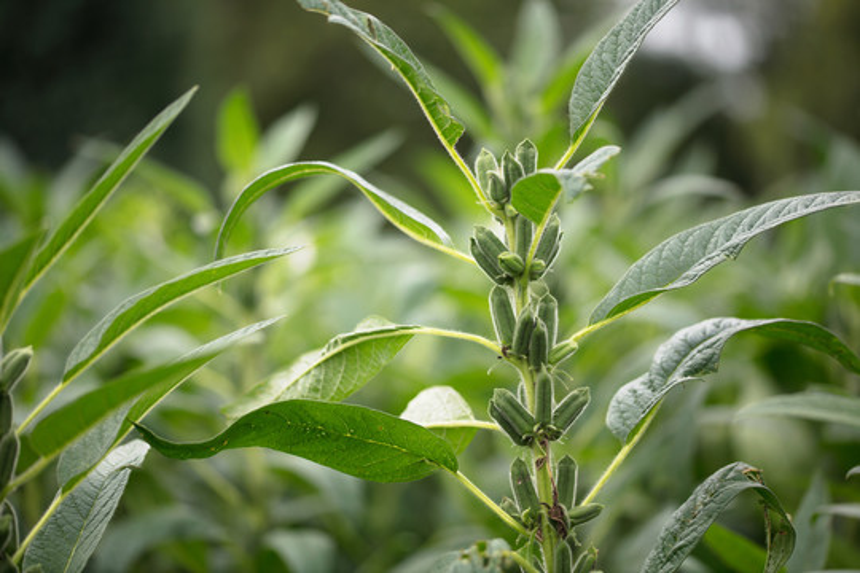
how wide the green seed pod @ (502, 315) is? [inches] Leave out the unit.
0.3
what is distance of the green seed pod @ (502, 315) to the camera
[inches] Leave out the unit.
15.6
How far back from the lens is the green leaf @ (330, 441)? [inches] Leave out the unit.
14.7
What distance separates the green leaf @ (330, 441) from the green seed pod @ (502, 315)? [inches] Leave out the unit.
3.3
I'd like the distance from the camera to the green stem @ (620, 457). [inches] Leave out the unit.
15.4
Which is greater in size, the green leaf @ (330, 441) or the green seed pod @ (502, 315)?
green leaf
